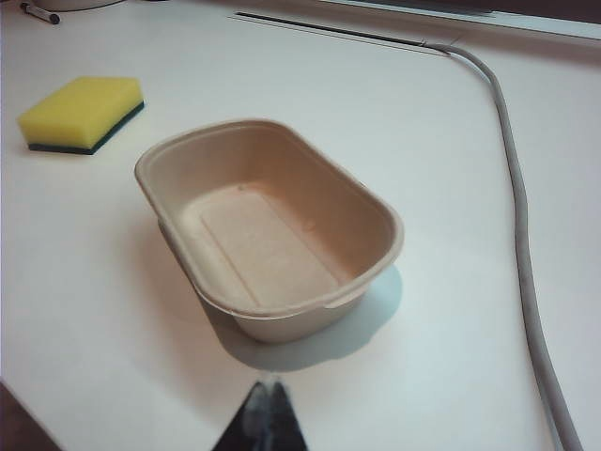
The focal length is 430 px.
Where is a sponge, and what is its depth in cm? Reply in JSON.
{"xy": [76, 119], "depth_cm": 38.1}
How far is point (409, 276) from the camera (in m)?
0.263
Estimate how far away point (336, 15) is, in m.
0.701
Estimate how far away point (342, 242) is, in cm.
27.2
